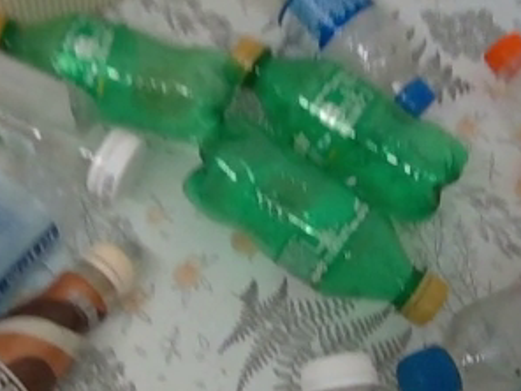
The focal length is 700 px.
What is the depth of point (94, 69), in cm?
39.7
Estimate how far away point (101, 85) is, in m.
0.400
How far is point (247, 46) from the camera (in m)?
0.434
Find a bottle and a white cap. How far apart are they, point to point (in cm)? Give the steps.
Bottle: at (303, 217), depth ≈ 37.8 cm
White cap: at (342, 370), depth ≈ 34.9 cm
Difference across the image ≈ 7.9 cm
Depth difference = 37.8 - 34.9 = 2.9 cm
Straight-line distance = √(difference across the image² + depth difference²) = √(7.9² + 2.9²) = 8.4 cm
